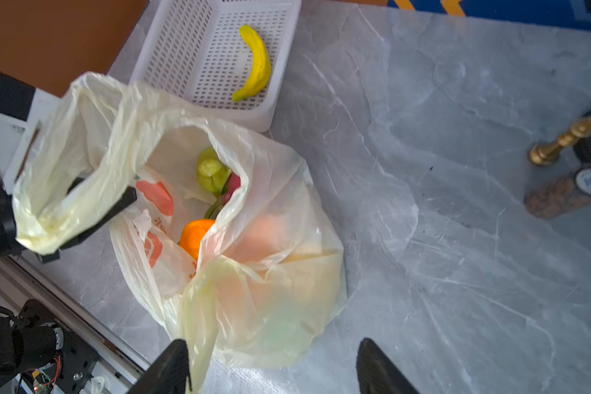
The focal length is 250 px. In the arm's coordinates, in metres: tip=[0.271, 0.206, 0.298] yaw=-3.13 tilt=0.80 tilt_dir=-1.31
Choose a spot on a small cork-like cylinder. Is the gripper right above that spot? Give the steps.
Small cork-like cylinder: at (568, 197)
Where the gripper would land: (322, 310)
Offset right in the picture ≈ 0.277 m
Offset up in the picture ≈ 0.120 m
Picture right, in the arm's axes = (cos(yaw), sin(yaw)) = (cos(-3.13), sin(-3.13)) = (-1.000, -0.012)
Picture up, in the arm's axes = (-sin(yaw), cos(yaw)) = (0.012, -1.000)
Move = offset right * picture right + offset up * picture up = 0.277 * (-1.000, -0.012) + 0.120 * (0.012, -1.000) = (-0.276, -0.123) m
New position = tip + move = (0.271, 0.206) + (-0.276, -0.123) = (-0.005, 0.083) m
Length of the move = sqrt((-0.276)^2 + (-0.123)^2) = 0.302 m
Lined up (within 0.02 m)? 0.302 >= 0.02, so no
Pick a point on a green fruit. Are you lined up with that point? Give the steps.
Green fruit: at (211, 168)
Where the gripper would land: (322, 310)
Offset right in the picture ≈ -0.152 m
Offset up in the picture ≈ 0.187 m
Picture right, in the arm's axes = (cos(yaw), sin(yaw)) = (cos(-3.13), sin(-3.13)) = (-1.000, -0.012)
Picture up, in the arm's axes = (-sin(yaw), cos(yaw)) = (0.012, -1.000)
Move = offset right * picture right + offset up * picture up = -0.152 * (-1.000, -0.012) + 0.187 * (0.012, -1.000) = (0.154, -0.185) m
New position = tip + move = (0.271, 0.206) + (0.154, -0.185) = (0.425, 0.021) m
Length of the move = sqrt(0.154^2 + (-0.185)^2) = 0.241 m
Lined up (within 0.02 m)? 0.241 >= 0.02, so no
